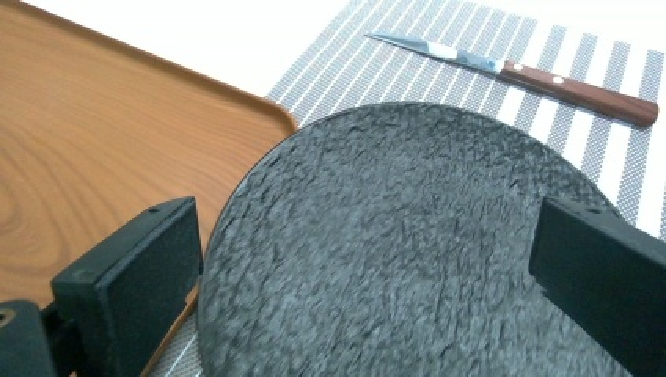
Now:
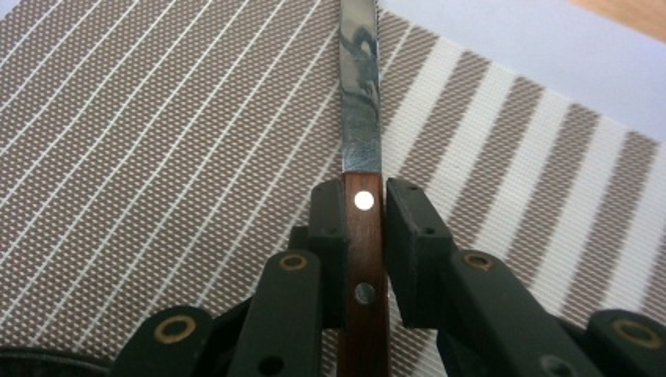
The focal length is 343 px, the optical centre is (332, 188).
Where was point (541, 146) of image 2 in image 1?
[603, 57]
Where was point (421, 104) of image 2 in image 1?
[538, 44]
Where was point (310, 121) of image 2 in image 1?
[486, 52]
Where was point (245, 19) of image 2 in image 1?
[442, 17]
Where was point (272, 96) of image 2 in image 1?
[465, 43]
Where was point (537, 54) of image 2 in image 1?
[590, 24]
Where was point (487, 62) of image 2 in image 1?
[566, 28]
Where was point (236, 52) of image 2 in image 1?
[442, 28]
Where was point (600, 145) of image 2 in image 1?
[635, 56]
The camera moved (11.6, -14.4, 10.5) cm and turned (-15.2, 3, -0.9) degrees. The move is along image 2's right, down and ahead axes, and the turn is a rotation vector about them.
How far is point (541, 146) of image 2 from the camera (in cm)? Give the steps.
Same point in image 1: (603, 57)
Lens distortion: small
Corrected for the turn = (603, 57) rotated by (15.2, -3, 0.9) degrees = (615, -48)
Disparity in y = -48 − 146 = -194 px
Pixels from centre = -48 − 188 = -236 px
Depth = (focal length × move down − pixels from centre × move ahead) ÷ disparity = (343 × (-14.4) − (-236) × 10.5) ÷ (-194) = (-4939.2 − (-2478)) ÷ (-194) = -2461.2 ÷ (-194) = 12.7 cm
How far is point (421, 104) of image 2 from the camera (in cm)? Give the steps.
Same point in image 1: (538, 44)
Lens distortion: small
Corrected for the turn = (538, 44) rotated by (15.2, -3, 0.9) degrees = (549, -68)
Disparity in y = -68 − 104 = -172 px
Pixels from centre = -68 − 188 = -256 px
Depth = (focal length × move down − pixels from centre × move ahead) ÷ disparity = (343 × (-14.4) − (-256) × 10.5) ÷ (-172) = (-4939.2 − (-2688)) ÷ (-172) = -2251.2 ÷ (-172) = 13.1 cm
